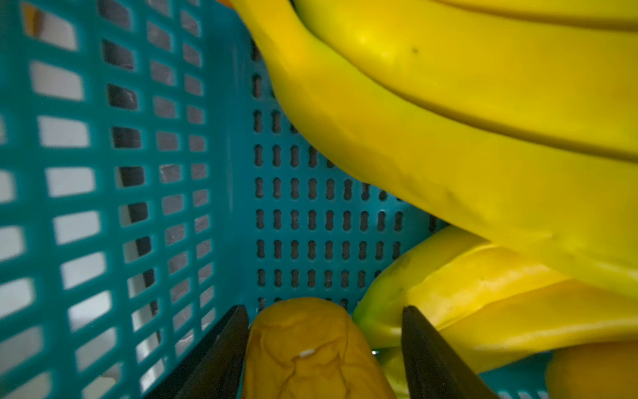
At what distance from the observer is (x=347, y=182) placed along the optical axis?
0.378 feet

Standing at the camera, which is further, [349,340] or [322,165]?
[322,165]

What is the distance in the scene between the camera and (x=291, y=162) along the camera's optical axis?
0.114 m

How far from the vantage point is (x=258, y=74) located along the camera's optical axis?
0.107 metres

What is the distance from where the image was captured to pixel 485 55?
0.067 meters

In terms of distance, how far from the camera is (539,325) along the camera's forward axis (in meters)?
0.090

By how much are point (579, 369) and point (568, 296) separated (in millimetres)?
28

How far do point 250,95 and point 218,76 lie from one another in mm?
16

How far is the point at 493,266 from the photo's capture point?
0.091 metres

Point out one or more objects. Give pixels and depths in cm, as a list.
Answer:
- teal plastic lattice basket [103,173]: 6.3 cm
- wrinkled yellow-orange round fruit [311,356]: 7.6 cm

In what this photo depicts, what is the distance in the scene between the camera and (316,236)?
117mm

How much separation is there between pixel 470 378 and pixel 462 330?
0.038 metres

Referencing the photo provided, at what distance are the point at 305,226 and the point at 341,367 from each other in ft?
0.193

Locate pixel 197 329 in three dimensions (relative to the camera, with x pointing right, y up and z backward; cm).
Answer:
(-5.6, -5.7, -9.9)

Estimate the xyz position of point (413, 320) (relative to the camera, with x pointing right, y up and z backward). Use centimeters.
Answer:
(3.3, -4.3, -8.1)

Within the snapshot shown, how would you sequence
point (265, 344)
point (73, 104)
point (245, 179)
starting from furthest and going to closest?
point (245, 179)
point (265, 344)
point (73, 104)

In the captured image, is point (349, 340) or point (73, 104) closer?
point (73, 104)

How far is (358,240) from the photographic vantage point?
0.118 metres
